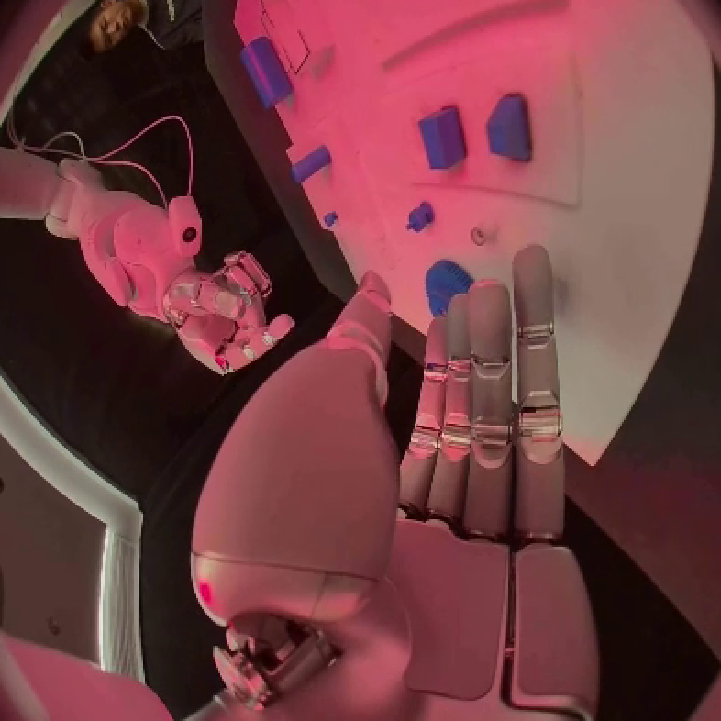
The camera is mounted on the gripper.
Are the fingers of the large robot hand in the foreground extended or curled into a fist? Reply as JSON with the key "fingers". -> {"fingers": "extended"}
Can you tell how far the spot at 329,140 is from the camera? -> 198 millimetres
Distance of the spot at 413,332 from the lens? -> 336 millimetres
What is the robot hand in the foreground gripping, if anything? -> Nothing; it isn't gripping anything.
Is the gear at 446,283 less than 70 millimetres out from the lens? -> no
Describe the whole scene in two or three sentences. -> A robotic hand reaches toward a pale table with several blue objects on it, including blocks and a ridged, gear-like piece. Another robot arm and hand is visible on the left against a dark background, and part of a person shows in the top left corner. Pinkish-red light tints much of the view.
